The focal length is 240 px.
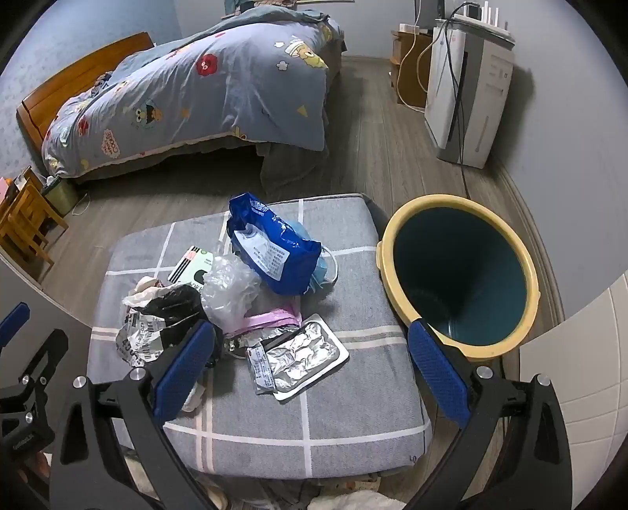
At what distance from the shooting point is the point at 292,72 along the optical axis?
0.48m

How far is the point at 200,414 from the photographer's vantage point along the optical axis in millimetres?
226

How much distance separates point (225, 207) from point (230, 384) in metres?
0.64

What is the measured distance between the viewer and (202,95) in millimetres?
557

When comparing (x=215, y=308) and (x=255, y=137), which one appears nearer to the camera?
(x=215, y=308)

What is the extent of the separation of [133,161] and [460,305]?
4.424ft

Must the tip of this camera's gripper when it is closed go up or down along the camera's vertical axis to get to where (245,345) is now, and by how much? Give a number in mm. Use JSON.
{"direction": "down", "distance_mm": 66}

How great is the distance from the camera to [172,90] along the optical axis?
55.0 centimetres

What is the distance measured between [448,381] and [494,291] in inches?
15.79

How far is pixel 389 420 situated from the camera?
0.683 feet

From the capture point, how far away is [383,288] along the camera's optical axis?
0.30 m

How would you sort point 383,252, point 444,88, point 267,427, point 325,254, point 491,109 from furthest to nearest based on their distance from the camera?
point 444,88 > point 491,109 > point 325,254 > point 383,252 > point 267,427

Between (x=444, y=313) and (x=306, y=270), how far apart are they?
0.39 meters

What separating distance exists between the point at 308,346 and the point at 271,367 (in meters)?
0.05

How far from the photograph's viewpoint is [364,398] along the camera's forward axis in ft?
0.75

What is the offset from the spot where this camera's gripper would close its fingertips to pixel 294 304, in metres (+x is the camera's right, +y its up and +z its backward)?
(-0.020, -0.021, -0.158)

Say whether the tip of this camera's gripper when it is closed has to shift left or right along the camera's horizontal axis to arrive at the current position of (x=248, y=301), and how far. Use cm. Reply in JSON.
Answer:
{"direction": "left", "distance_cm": 7.3}

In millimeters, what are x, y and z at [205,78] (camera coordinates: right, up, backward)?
(-312, 528, -518)

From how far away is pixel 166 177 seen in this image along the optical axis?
3.073 feet

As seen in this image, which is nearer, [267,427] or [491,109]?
[267,427]

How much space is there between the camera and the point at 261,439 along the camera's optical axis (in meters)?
0.21

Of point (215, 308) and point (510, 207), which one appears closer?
point (215, 308)

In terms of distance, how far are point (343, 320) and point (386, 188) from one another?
23.58 inches

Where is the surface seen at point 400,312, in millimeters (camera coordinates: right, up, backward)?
(101, -63, -254)

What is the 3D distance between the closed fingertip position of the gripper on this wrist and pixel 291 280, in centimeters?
13.5

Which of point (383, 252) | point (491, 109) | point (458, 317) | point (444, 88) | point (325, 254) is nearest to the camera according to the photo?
point (383, 252)

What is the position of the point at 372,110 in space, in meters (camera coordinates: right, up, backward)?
(0.350, 0.834, -1.159)
